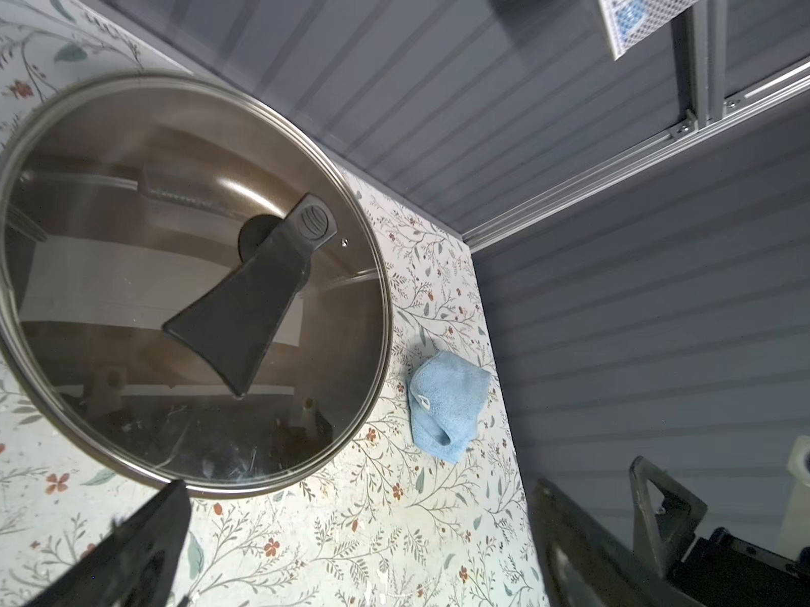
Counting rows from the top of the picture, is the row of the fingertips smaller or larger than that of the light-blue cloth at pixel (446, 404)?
The row number is larger for the fingertips.

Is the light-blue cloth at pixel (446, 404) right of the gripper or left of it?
Right, as far as I can tell.

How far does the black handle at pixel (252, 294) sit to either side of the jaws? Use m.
Something like 0.053m left.

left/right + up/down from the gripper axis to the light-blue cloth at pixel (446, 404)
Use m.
The gripper should go 0.114m right and 0.223m down.

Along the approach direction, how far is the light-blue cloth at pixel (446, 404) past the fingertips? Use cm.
I'd say 27.7cm.

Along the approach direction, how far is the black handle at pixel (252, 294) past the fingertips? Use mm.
Looks like 90mm.

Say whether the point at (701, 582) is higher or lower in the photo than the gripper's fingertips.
The point at (701, 582) is lower in the photo.

